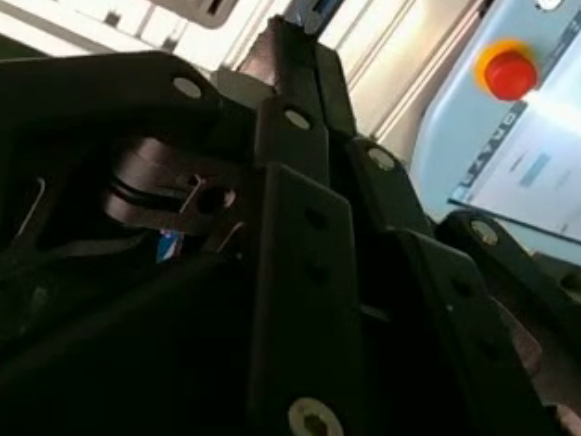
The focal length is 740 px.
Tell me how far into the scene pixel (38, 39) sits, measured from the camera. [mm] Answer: 444 mm.
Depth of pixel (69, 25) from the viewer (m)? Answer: 0.442 m.
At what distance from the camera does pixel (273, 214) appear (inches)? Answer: 3.7 in.
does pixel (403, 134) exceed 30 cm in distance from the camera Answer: Yes.
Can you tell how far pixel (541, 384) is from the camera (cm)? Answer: 11.3 cm.
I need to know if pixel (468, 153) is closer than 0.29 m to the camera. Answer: No.
